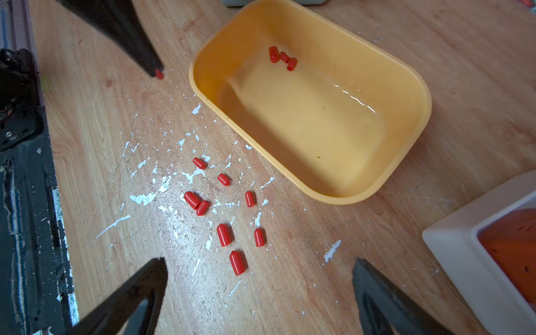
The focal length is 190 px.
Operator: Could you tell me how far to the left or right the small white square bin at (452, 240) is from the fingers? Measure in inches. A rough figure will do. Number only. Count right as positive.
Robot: +6
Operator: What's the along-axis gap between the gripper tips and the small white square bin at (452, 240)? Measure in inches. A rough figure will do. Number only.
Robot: 2
